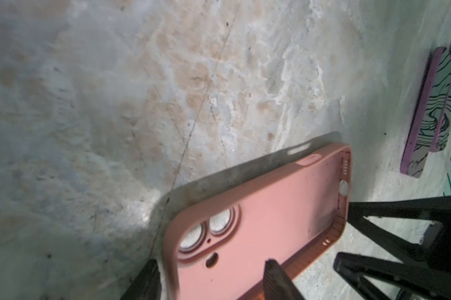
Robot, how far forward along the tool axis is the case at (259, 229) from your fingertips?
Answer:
about 3.3 cm
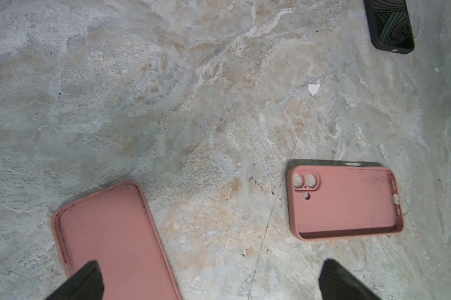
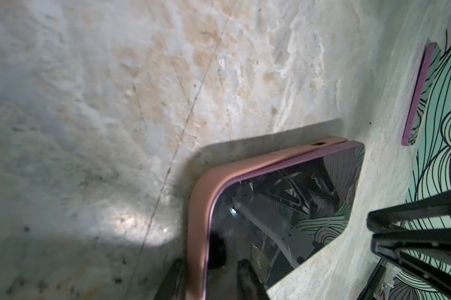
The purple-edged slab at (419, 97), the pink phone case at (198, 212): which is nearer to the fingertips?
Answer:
the pink phone case
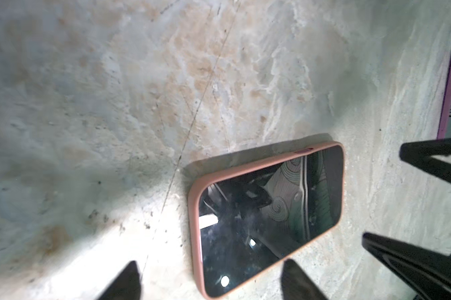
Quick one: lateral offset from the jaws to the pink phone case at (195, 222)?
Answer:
left: 0.7 cm
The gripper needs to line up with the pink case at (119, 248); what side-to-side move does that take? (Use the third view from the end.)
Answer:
left: 7.6 cm
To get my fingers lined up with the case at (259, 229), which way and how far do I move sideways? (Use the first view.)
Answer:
right: 3.0 cm
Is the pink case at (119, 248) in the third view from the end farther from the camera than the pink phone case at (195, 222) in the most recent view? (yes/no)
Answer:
yes
